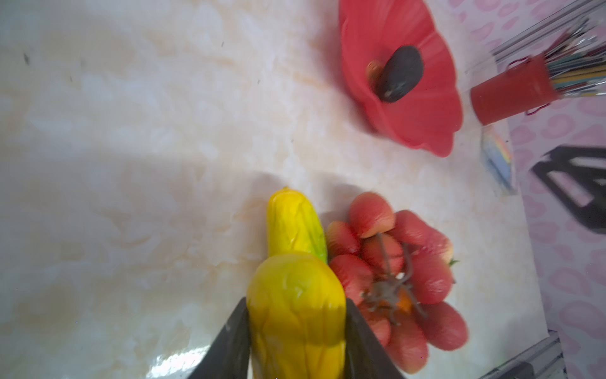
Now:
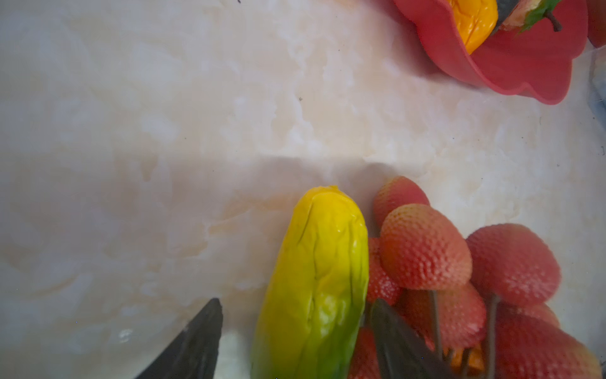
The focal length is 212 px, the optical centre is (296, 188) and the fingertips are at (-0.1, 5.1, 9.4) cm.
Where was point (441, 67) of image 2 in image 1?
[378, 129]
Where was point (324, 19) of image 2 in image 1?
[308, 95]
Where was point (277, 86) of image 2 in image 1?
[279, 132]
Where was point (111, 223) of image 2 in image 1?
[174, 205]
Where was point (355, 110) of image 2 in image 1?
[326, 150]
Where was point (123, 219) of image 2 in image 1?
[181, 204]
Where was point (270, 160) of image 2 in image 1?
[273, 176]
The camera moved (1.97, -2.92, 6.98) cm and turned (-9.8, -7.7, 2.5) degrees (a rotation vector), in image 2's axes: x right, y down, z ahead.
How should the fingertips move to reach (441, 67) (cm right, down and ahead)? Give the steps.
Match in image 1: (378, 129)
Lens distortion: small
Without the rotation = (378, 129) rotated by (9.8, 7.7, -2.5) degrees = (416, 77)
Disparity in x = 416 - 441 = -25 px
Pixels from centre = 416 - 296 = 120 px
Depth = (focal length · move right - pixels from centre · move ahead) / disparity = (212 · 1.97 - 120 · 6.98) / (-25) = (417.64 - 837.6) / (-25) = -419.96 / (-25) = 16.8 cm
Right of the camera ≈ 11.5 cm
Down from the camera ≈ -9.0 cm
Offset = (right, down, depth) - fingertips = (11.5, -9.0, 16.8) - (-0.1, 5.1, 9.4) = (11.6, -14.1, 7.4) cm
Between the fingers? no
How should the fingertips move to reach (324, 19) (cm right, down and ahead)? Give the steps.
Match in image 1: (308, 95)
Lens distortion: small
Without the rotation = (308, 95) rotated by (9.8, 7.7, -2.5) degrees = (334, 44)
Disparity in y = 44 - 19 = 25 px
Pixels from centre = 44 - 188 = -144 px
Depth = (focal length · move down - pixels from centre · move ahead) / disparity = (212 · (-2.92) - (-144) · 6.98) / 25 = (-619.04 - (-1005.12)) / 25 = 386.08 / 25 = 15.4 cm
Right of the camera ≈ 2.1 cm
Down from the camera ≈ -11.5 cm
Offset = (right, down, depth) - fingertips = (2.1, -11.5, 15.4) - (-0.1, 5.1, 9.4) = (2.2, -16.6, 6.0) cm
Between the fingers? no
